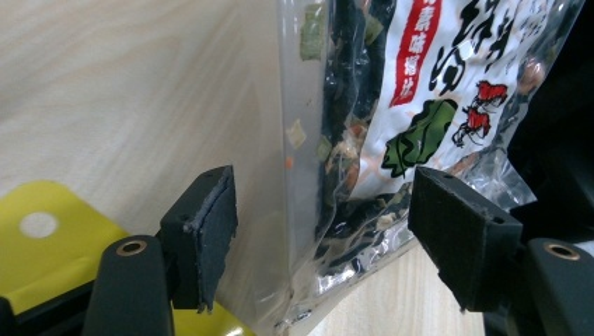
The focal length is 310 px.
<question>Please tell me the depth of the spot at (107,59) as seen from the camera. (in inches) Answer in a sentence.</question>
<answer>The distance between the lens and the spot at (107,59) is 5.8 in.</answer>
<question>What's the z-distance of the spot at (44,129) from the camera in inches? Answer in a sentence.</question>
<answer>The spot at (44,129) lies at roughly 4.7 in from the camera.</answer>
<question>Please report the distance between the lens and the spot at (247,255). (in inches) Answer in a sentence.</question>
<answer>Along the camera's viewing axis, the spot at (247,255) is 5.2 in out.</answer>
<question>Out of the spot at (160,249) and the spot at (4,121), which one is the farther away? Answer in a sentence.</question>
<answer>Of the two, the spot at (160,249) and the spot at (4,121), the farther is the spot at (4,121).</answer>
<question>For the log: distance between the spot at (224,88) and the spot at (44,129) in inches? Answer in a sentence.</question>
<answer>The 3D distance between the spot at (224,88) and the spot at (44,129) comes to 3.4 in.</answer>
